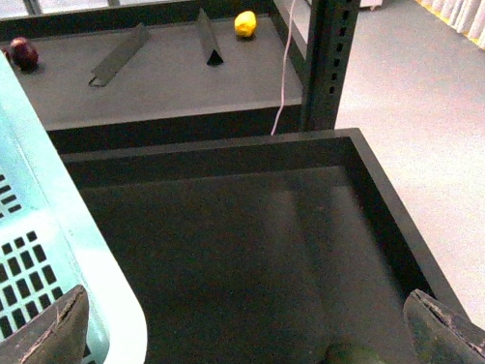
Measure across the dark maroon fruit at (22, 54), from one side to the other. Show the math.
Actual size ≈ 7.2 cm
Edge pixels: (15, 62), (32, 45)
Size in pixels = √((32 - 15)² + (62 - 45)²) = 24 px
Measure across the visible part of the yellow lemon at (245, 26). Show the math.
Actual size ≈ 8.1 cm
Edge pixels: (245, 11), (245, 37)
Size in pixels = 37 - 11 = 26 px
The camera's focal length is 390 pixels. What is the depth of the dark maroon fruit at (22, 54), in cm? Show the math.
Depth = focal length × actual size / size in pixels = 390 × 7.2 / 24 = 117.0 cm
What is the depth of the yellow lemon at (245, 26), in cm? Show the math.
Depth = focal length × actual size / size in pixels = 390 × 8.1 / 26 = 121.5 cm
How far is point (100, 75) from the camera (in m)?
1.084
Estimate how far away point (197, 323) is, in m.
0.544
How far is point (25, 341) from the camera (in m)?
0.075
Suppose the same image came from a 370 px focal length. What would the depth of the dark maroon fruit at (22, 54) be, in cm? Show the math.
Depth = focal length × actual size / size in pixels = 370 × 7.2 / 24 = 111.0 cm
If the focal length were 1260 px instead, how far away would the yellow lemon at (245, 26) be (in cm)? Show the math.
Depth = focal length × actual size / size in pixels = 1260 × 8.1 / 26 = 392.5 cm
